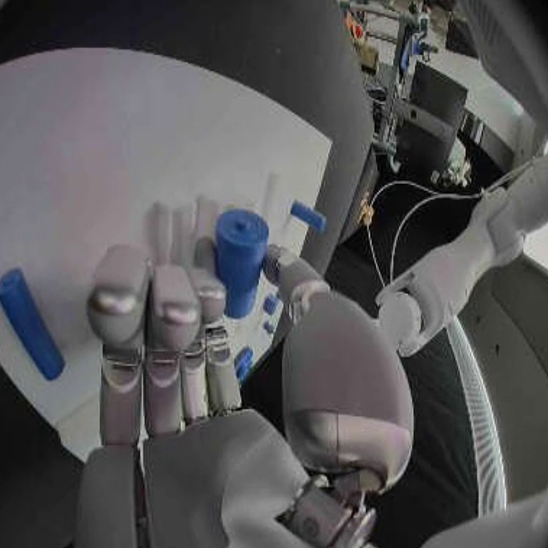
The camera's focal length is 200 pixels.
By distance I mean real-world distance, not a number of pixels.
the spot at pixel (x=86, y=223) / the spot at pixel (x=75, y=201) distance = 1 cm
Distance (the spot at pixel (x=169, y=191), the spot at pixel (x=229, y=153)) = 5 cm
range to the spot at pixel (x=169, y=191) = 10 cm
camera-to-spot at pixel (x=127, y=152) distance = 7 cm
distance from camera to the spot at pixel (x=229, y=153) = 12 cm
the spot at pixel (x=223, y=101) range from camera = 10 cm
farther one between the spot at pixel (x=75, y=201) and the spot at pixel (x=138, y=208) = the spot at pixel (x=138, y=208)
